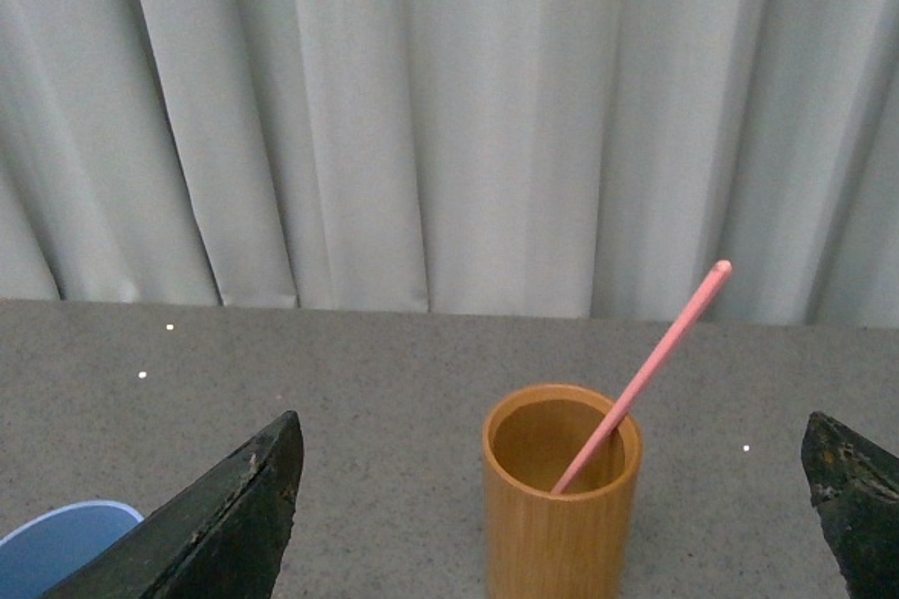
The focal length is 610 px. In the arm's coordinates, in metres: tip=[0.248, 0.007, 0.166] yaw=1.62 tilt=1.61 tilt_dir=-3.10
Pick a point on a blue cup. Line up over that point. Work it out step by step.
Blue cup: at (62, 544)
Spot straight below the gripper: below the picture
Error right in the picture ≈ -0.215 m
Error up in the picture ≈ 0.117 m
Picture right, in the arm's axes = (cos(yaw), sin(yaw)) = (cos(1.62), sin(1.62)) = (-0.049, 0.999)
Picture up, in the arm's axes = (-sin(yaw), cos(yaw)) = (-0.999, -0.049)
Move = error right × picture right + error up × picture up = -0.215 × (-0.049, 0.999) + 0.117 × (-0.999, -0.049) = (-0.106, -0.221) m
Target = tip + move = (0.248, 0.007) + (-0.106, -0.221) = (0.142, -0.214) m
Distance to move = √((-0.106)² + (-0.221)²) = 0.245 m
Lined up already (within 0.02 m)? 0.245 ≥ 0.02, so no
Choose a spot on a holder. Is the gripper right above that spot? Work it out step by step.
Holder: at (562, 527)
Spot straight below the gripper: below the picture
Error right in the picture ≈ 0.021 m
Error up in the picture ≈ 0.121 m
Picture right, in the arm's axes = (cos(yaw), sin(yaw)) = (cos(1.62), sin(1.62)) = (-0.049, 0.999)
Picture up, in the arm's axes = (-sin(yaw), cos(yaw)) = (-0.999, -0.049)
Move = error right × picture right + error up × picture up = 0.021 × (-0.049, 0.999) + 0.121 × (-0.999, -0.049) = (-0.122, 0.015) m
Target = tip + move = (0.248, 0.007) + (-0.122, 0.015) = (0.126, 0.022) m
Distance to move = √((-0.122)² + 0.015²) = 0.123 m
Lined up (within 0.02 m)? 0.123 ≥ 0.02, so no
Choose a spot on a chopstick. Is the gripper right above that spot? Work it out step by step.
Chopstick: at (653, 368)
Spot straight below the gripper: below the picture
Error right in the picture ≈ 0.069 m
Error up in the picture ≈ 0.171 m
Picture right, in the arm's axes = (cos(yaw), sin(yaw)) = (cos(1.62), sin(1.62)) = (-0.049, 0.999)
Picture up, in the arm's axes = (-sin(yaw), cos(yaw)) = (-0.999, -0.049)
Move = error right × picture right + error up × picture up = 0.069 × (-0.049, 0.999) + 0.171 × (-0.999, -0.049) = (-0.174, 0.061) m
Target = tip + move = (0.248, 0.007) + (-0.174, 0.061) = (0.074, 0.068) m
Distance to move = √((-0.174)² + 0.061²) = 0.184 m
Lined up (within 0.02 m)? 0.184 ≥ 0.02, so no
